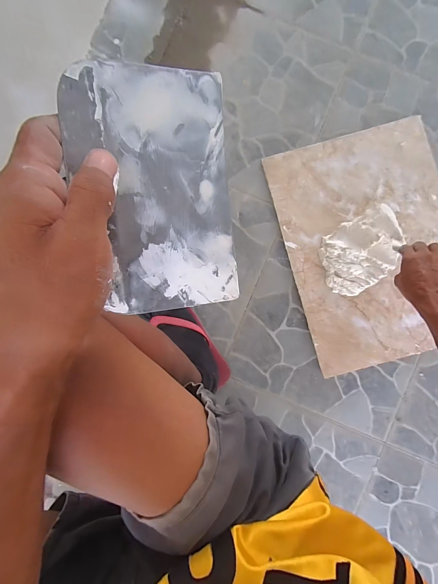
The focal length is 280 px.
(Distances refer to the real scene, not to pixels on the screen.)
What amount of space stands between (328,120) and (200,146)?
1.966ft

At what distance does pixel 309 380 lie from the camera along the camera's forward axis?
0.625 meters

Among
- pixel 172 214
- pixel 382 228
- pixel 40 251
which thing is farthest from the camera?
pixel 382 228

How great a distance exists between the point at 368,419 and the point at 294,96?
2.402 feet

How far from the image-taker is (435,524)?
2.024 feet

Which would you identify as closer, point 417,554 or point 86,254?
point 86,254

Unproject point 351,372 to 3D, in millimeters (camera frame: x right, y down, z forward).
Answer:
(290, 176, 624)

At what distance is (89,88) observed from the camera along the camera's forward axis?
16.1 cm

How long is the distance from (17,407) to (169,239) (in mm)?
120

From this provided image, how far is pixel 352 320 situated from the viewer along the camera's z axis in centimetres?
61.3

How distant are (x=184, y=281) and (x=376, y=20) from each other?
0.846m

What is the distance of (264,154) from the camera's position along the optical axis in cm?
63.7

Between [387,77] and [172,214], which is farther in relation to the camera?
[387,77]

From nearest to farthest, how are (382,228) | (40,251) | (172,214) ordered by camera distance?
(40,251), (172,214), (382,228)

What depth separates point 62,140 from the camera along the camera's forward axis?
0.514ft

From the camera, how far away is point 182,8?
0.645 meters

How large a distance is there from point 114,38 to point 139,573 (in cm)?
93.2

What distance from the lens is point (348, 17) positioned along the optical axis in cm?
64.1

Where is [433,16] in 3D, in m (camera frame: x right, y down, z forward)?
(0.480, -0.617, 0.638)

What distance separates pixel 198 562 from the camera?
0.795 feet

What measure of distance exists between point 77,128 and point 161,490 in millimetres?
270

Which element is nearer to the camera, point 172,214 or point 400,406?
point 172,214

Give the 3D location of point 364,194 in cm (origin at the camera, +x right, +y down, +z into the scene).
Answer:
(31.6, -21.2, 62.0)
